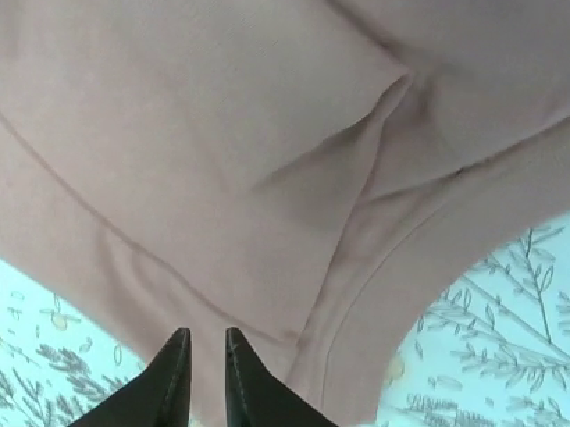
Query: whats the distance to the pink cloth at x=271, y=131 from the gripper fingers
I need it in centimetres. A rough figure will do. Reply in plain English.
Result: The pink cloth lies roughly 8 cm from the fingertips.
